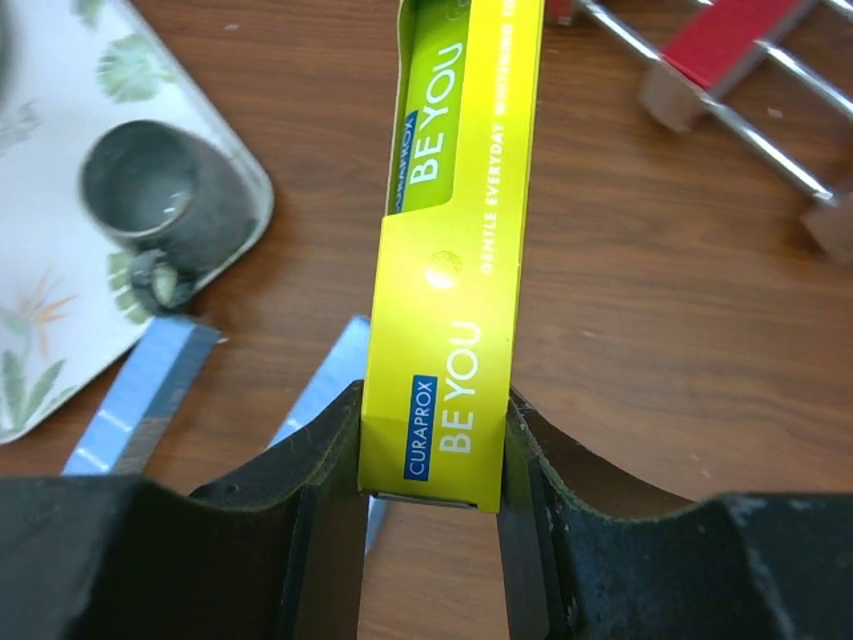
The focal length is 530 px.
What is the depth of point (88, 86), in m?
0.448
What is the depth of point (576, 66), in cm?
40.6
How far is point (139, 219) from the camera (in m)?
0.369
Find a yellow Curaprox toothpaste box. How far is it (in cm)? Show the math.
Pixel: (448, 270)
Edges: (379, 243), (520, 256)
Span in pixels = √((520 - 379)² + (256 - 243)²) = 142 px
True span ≈ 3.2 cm
Depth = focal length × true span / span in pixels = 530 × 3.2 / 142 = 11.9 cm
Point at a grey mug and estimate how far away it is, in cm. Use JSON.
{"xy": [164, 194], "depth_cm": 39.3}
